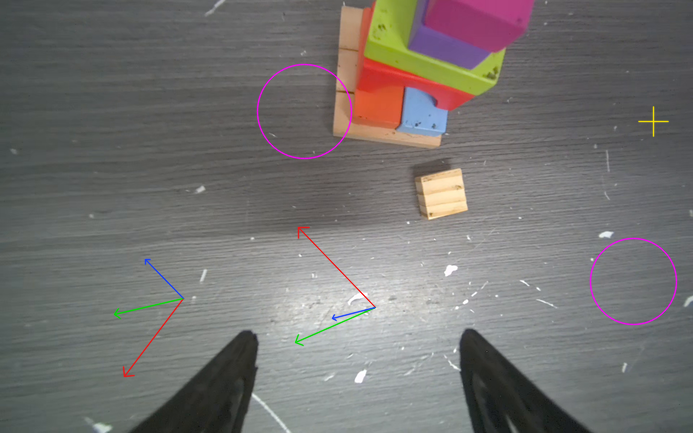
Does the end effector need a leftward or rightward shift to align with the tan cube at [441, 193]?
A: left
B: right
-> B: right
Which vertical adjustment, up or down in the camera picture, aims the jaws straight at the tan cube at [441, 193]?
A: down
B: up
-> B: up
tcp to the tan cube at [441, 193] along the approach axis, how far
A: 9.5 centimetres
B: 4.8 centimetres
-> A: 9.5 centimetres
